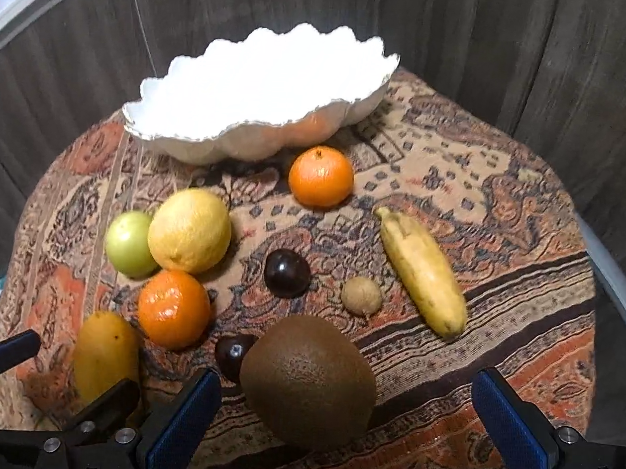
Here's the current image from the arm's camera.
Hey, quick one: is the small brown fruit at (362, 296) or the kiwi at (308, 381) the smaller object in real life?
the small brown fruit
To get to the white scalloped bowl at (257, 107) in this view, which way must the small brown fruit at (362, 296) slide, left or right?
left
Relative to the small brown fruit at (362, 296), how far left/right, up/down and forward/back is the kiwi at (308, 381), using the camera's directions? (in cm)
2.4cm to the left; 3.1cm down; 5.0cm back
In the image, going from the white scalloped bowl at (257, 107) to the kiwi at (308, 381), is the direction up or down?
down
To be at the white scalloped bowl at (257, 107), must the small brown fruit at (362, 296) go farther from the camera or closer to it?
farther
